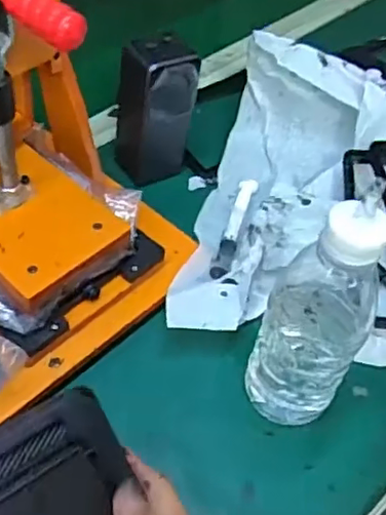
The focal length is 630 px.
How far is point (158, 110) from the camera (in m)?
0.551
